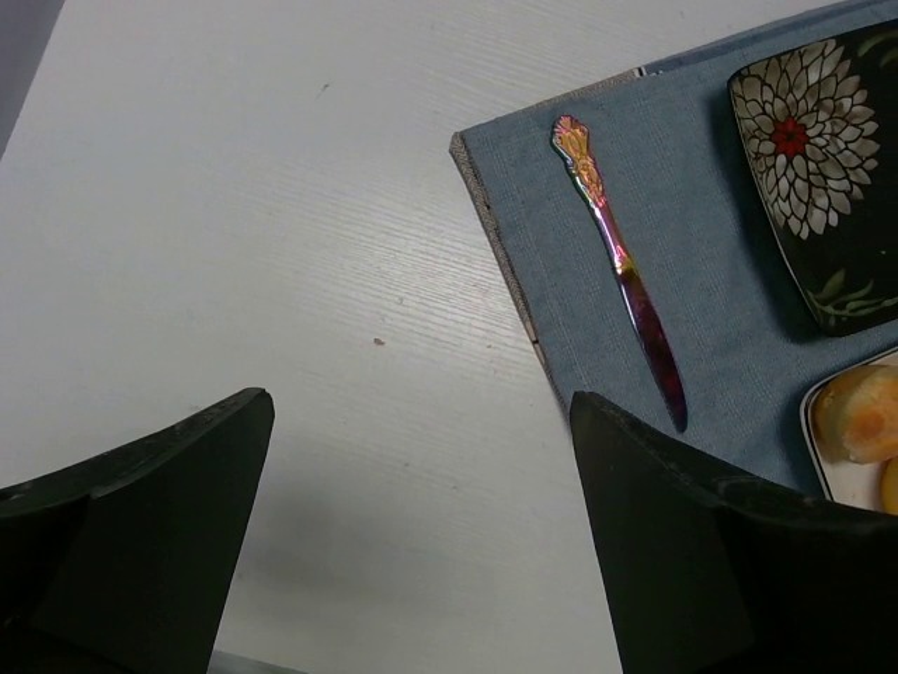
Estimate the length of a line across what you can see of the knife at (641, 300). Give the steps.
Actual size: about 21.0 cm
Edge pixels: (561, 116), (686, 402)
Size in the image = sqrt((686 - 561)^2 + (402 - 116)^2) = 312 px
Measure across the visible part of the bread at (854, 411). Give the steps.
Actual size: about 5.7 cm
Edge pixels: (854, 368), (854, 461)
Size in the image = 461 - 368 = 93 px
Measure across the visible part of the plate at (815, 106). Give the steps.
Actual size: about 19.1 cm
Edge pixels: (813, 42), (813, 318)
Size in the image = 318 - 42 = 276 px
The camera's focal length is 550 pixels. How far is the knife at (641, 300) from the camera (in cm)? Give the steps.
Distance from the camera = focal length * actual size / size in the image = 550 * 21.0 / 312 = 37.0 cm
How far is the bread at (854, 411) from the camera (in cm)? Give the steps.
Distance from the camera = focal length * actual size / size in the image = 550 * 5.7 / 93 = 33.7 cm
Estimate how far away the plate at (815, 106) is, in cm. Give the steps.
Distance from the camera = focal length * actual size / size in the image = 550 * 19.1 / 276 = 38.1 cm
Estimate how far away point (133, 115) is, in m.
0.34
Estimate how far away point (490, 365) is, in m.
0.36
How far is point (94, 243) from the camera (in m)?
0.34
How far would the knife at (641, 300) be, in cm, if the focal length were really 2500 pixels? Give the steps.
Distance from the camera = focal length * actual size / size in the image = 2500 * 21.0 / 312 = 168.3 cm
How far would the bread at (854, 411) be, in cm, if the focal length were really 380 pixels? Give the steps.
Distance from the camera = focal length * actual size / size in the image = 380 * 5.7 / 93 = 23.3 cm
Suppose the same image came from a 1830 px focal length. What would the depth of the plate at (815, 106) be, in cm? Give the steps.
Distance from the camera = focal length * actual size / size in the image = 1830 * 19.1 / 276 = 126.6 cm
